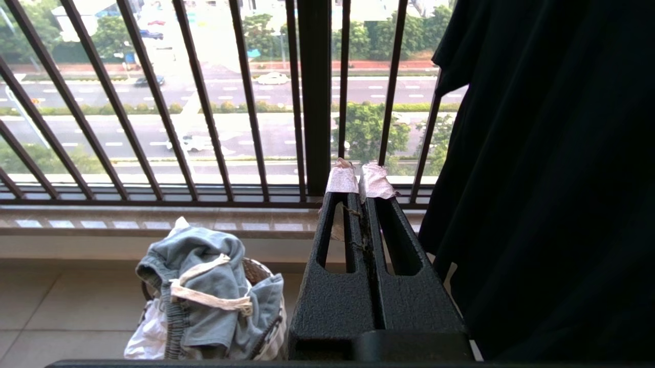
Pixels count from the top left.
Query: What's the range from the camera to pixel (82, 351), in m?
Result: About 1.133 meters
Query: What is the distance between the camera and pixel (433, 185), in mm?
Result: About 1163 millimeters
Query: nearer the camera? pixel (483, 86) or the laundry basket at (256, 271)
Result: Pixel (483, 86)
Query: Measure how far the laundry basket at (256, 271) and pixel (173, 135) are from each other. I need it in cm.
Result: About 47.9 centimeters
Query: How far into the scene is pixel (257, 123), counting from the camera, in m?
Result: About 0.965 meters
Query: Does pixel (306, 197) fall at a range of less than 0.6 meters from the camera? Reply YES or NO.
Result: NO
